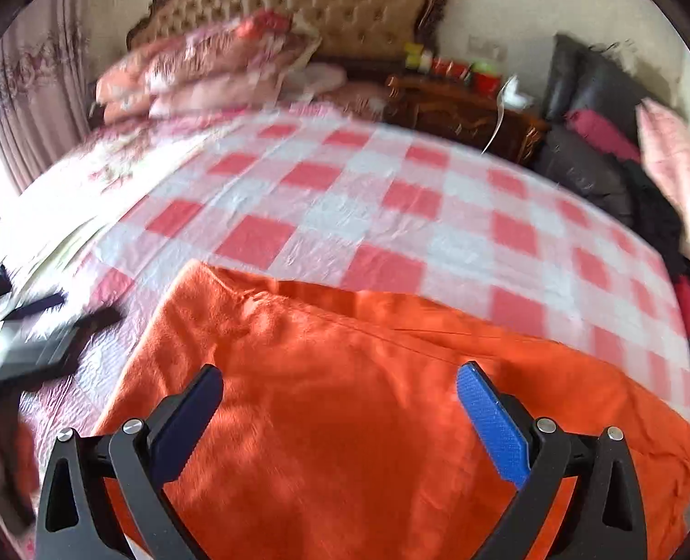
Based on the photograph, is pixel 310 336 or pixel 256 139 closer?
pixel 310 336

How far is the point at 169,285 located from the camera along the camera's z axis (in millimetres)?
218

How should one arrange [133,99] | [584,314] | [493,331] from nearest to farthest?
[493,331] → [584,314] → [133,99]

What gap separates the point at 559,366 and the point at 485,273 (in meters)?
0.110

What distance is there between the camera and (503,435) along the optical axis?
0.069m

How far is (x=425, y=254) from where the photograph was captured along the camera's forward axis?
0.785 ft

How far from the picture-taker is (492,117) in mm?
763

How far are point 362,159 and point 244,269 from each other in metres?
0.212

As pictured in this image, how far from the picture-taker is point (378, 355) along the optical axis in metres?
0.158

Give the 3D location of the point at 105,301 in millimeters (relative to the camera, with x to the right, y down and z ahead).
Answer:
(-234, 18, 206)

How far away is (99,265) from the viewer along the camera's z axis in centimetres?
23.4

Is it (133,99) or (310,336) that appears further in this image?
(133,99)

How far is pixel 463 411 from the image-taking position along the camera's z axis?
13.9cm

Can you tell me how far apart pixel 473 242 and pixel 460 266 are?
3.9 cm

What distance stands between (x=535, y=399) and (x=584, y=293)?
16.2 cm

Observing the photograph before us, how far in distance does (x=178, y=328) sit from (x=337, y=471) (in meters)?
0.135

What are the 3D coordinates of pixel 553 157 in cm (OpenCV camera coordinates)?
(63.5, -38.0, 63.9)

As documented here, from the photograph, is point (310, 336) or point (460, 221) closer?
point (310, 336)

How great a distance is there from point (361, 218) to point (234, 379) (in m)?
0.182

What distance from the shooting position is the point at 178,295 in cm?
18.1

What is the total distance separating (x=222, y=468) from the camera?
0.401 ft

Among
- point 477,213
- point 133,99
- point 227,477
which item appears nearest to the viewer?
point 227,477

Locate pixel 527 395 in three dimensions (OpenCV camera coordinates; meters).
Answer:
(0.116, 0.072, 0.143)
